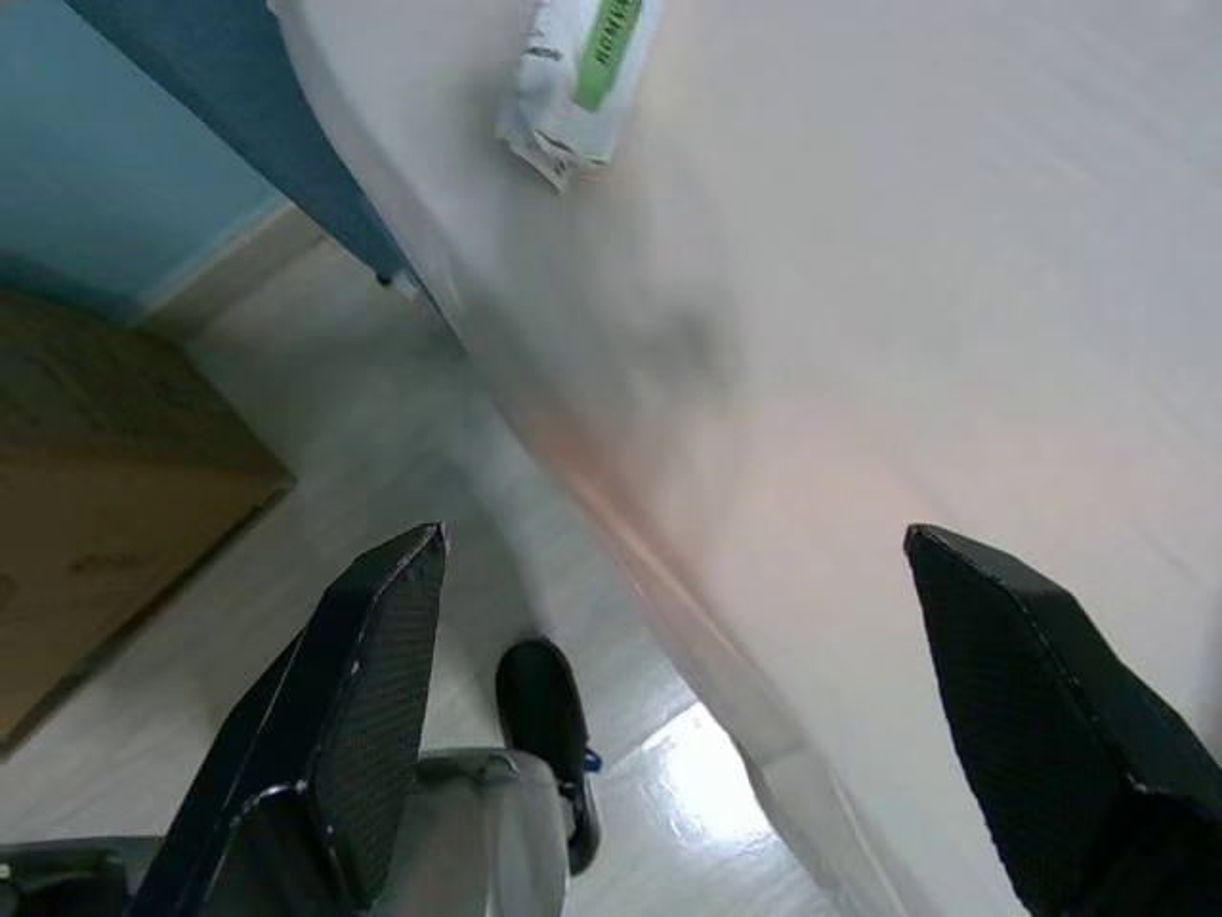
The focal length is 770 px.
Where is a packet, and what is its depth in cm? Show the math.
Location: (571, 79)
Edge pixels: (518, 68), (630, 102)
Size in pixels = √((630 - 518)² + (102 - 68)²) = 117 px
Real size ≈ 4.3 cm
Depth = focal length · real size / size in pixels = 770 · 4.3 / 117 = 28.3 cm
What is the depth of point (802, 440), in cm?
25.8
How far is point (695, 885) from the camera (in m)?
0.64
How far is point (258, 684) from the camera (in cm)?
7.2
